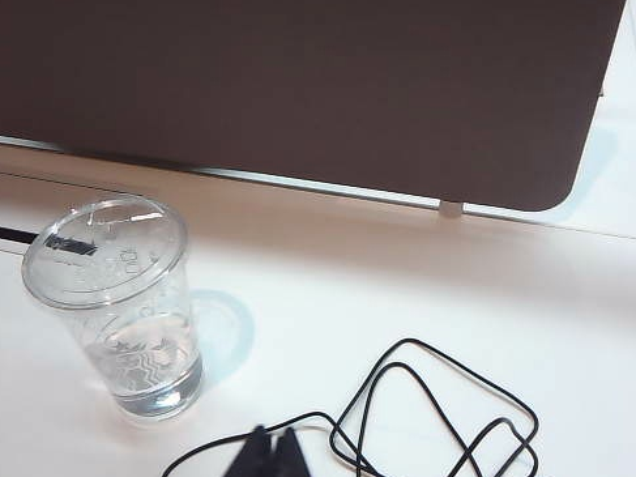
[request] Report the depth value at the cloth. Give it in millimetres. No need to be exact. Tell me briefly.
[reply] I can't tell, because I don't see any cloth.
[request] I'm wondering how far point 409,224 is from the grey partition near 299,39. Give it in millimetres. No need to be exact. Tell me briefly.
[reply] About 207 mm apart.
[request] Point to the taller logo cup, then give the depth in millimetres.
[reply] 122,301, 336 mm
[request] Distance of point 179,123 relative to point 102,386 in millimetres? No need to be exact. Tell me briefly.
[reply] 257 mm
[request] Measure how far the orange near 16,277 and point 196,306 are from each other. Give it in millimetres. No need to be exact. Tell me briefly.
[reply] No orange in view, so I can't say.
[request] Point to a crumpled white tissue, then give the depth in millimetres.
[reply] There isn't a crumpled white tissue in this view.
